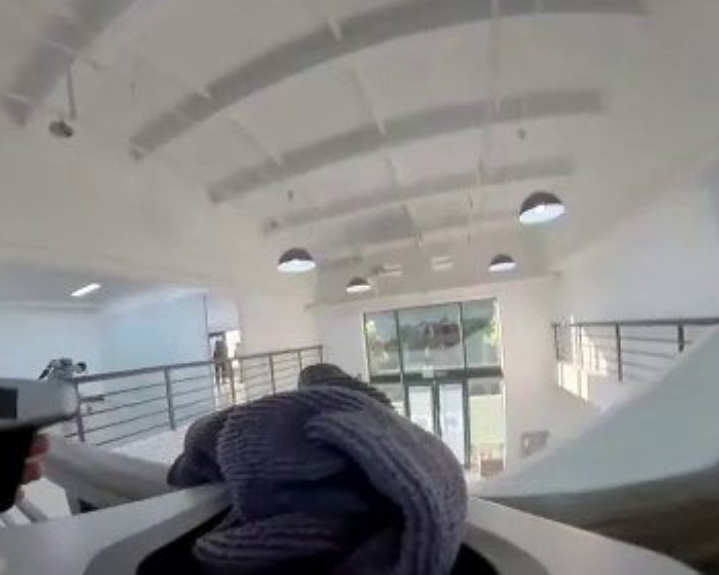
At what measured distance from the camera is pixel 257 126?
3.345 metres

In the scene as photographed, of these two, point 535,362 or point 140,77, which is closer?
point 140,77

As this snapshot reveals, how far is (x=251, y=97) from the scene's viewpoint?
2.865m

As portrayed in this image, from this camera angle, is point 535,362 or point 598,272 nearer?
point 598,272

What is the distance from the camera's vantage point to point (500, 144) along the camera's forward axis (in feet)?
12.887

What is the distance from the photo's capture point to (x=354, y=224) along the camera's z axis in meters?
5.974

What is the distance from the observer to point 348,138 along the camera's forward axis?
3.813 m

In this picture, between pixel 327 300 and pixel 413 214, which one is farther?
pixel 327 300

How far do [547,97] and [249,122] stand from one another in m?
3.363

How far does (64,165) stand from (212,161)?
1.807m

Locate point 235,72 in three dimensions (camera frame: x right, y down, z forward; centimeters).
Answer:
(-109.3, -205.8, 254.7)

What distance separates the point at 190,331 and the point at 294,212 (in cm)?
302.6

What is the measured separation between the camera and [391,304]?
23.904ft

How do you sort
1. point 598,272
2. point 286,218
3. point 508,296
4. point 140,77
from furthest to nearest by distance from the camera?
point 508,296 > point 286,218 > point 598,272 > point 140,77

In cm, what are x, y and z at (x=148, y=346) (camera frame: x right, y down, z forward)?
(-438.8, 111.9, 552.3)

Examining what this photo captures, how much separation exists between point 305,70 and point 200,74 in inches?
38.31

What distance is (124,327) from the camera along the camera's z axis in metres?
5.735

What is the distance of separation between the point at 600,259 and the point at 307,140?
443.4cm

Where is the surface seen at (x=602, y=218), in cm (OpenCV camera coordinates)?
(329.8, -102.0, 374.7)

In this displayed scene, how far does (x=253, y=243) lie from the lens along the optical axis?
17.888 ft

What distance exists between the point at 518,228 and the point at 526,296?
143.2 cm

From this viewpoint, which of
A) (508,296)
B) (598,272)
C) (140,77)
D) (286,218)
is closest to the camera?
(140,77)

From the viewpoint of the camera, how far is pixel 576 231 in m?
4.585
